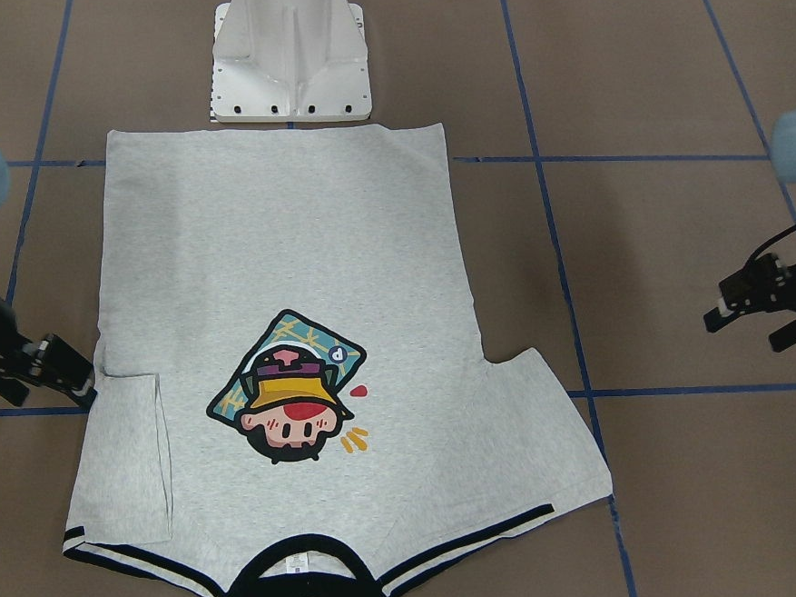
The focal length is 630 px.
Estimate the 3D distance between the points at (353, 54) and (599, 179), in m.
0.460
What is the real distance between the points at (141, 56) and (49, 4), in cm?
21.4
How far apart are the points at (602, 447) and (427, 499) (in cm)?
24.4
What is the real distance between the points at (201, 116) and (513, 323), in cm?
59.7
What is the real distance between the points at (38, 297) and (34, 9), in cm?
58.4
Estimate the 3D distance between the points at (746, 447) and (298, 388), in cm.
60.6
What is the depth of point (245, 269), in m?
0.911
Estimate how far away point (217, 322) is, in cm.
87.8
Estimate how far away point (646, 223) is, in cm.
97.9
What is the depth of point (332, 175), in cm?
99.0
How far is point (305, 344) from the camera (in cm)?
86.1
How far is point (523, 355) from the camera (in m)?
0.868
